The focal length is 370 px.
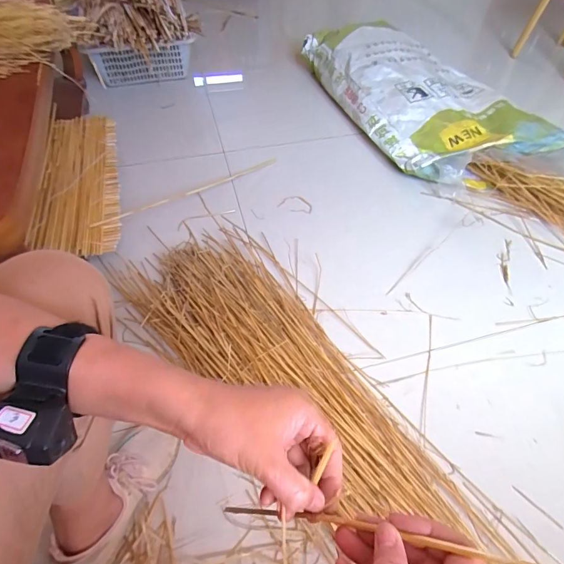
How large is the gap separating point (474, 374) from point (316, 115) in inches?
49.41

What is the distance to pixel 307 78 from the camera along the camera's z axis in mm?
1559

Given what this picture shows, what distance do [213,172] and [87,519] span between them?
0.94m

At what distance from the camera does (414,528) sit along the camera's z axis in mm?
229

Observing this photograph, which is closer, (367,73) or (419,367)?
(419,367)

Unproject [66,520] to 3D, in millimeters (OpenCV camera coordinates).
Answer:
(-274, 301, 488)

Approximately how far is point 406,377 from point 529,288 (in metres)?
0.41

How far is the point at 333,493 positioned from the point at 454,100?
1.32m

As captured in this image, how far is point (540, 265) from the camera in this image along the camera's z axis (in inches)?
36.37

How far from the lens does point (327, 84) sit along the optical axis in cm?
137.8

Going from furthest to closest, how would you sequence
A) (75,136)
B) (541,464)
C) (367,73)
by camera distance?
(367,73) > (75,136) > (541,464)

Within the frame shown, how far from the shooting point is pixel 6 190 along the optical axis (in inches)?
19.69

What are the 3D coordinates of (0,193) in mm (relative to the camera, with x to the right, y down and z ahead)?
(-382, -122, 505)

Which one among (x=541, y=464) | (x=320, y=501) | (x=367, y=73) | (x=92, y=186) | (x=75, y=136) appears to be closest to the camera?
(x=320, y=501)

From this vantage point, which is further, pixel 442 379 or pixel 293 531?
pixel 442 379

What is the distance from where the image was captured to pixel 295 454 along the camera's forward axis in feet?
0.96

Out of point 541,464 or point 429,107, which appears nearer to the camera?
point 541,464

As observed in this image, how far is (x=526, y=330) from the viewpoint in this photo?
2.692 ft

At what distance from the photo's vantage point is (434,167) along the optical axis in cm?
103.5

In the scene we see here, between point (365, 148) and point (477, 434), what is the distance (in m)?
0.86

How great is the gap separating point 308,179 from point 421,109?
0.44 meters

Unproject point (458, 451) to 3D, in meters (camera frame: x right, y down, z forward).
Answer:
(0.310, 0.295, 0.664)

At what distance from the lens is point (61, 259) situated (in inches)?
14.76
